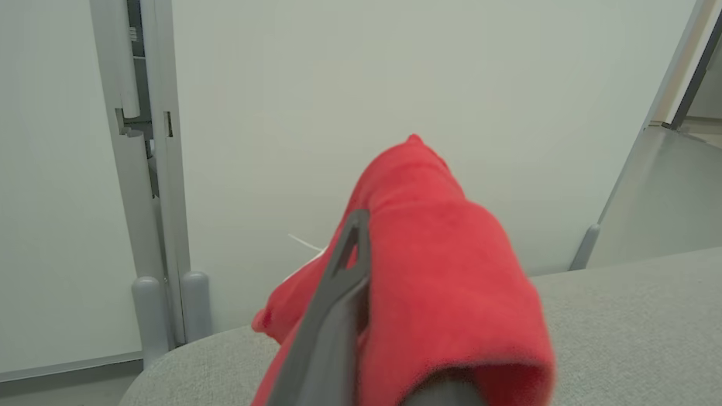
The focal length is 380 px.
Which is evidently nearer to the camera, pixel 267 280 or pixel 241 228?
pixel 241 228

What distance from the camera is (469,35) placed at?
1.931ft

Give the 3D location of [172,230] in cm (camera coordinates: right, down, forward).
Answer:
(-28.7, 4.2, 58.2)

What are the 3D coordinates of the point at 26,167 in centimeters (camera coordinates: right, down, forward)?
(-42.4, -4.4, 47.1)

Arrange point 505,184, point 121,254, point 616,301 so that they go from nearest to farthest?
point 616,301 < point 121,254 < point 505,184

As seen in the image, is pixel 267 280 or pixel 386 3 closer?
pixel 386 3

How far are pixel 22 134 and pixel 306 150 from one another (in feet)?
1.175

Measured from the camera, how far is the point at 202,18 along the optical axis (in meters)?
0.457

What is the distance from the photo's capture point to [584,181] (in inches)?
34.25

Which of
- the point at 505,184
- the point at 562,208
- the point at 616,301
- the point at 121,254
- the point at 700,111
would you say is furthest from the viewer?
the point at 700,111

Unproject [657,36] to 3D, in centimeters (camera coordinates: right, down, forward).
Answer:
(58.8, -33.1, 72.6)

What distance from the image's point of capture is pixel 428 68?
592 mm

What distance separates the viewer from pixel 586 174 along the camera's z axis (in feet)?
2.823

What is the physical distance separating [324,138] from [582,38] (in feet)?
1.640

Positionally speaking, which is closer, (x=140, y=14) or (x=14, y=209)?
(x=140, y=14)

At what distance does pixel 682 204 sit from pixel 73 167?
2.493m

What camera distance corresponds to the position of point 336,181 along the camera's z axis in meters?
0.639

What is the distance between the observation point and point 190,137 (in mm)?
524

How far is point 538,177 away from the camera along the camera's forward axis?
0.808m

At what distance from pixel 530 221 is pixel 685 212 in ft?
5.097

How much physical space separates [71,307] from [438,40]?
2.297 feet

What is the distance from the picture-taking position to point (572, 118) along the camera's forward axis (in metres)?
0.757

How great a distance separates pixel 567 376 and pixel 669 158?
3.037 metres
